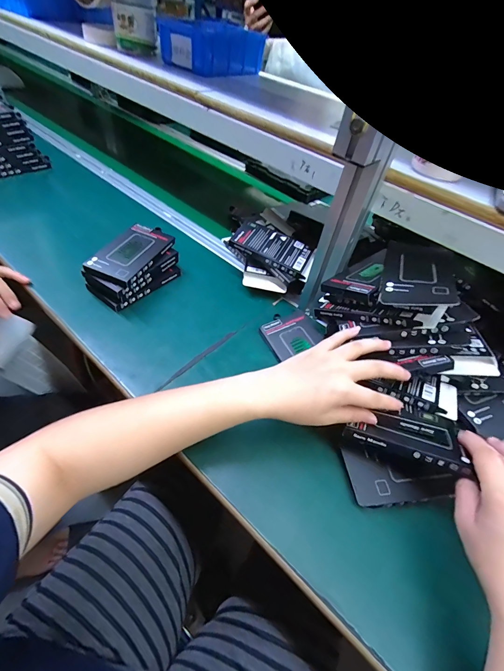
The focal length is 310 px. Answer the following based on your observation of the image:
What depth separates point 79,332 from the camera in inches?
17.86

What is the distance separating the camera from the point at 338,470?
363 millimetres

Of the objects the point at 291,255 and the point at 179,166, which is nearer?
the point at 291,255

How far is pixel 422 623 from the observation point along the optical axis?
27.7 cm

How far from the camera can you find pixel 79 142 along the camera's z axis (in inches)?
36.69

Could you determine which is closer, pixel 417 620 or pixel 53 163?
pixel 417 620

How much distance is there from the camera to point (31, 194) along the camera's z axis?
75.4cm

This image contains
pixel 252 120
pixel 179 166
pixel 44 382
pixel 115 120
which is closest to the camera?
pixel 252 120

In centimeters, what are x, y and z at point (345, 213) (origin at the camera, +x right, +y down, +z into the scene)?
(11.9, -15.5, 39.1)

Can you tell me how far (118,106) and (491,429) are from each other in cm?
139.9

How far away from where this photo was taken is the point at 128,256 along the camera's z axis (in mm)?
474

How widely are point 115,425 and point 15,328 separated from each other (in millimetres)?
349

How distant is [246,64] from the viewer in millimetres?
627

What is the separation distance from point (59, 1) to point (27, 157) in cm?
38.9

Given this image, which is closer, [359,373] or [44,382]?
[359,373]

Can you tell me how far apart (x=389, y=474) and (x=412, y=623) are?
0.126m

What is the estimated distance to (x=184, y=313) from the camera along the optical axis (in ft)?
1.610

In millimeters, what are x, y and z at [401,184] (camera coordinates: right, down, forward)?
(180, -182, 372)

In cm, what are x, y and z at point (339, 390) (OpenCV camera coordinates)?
(8.9, 5.6, 31.1)

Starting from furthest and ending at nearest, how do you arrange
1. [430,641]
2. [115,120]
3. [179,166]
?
[179,166] → [115,120] → [430,641]

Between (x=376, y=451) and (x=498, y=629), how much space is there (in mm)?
158

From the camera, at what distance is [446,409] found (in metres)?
0.338

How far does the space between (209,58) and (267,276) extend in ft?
1.342
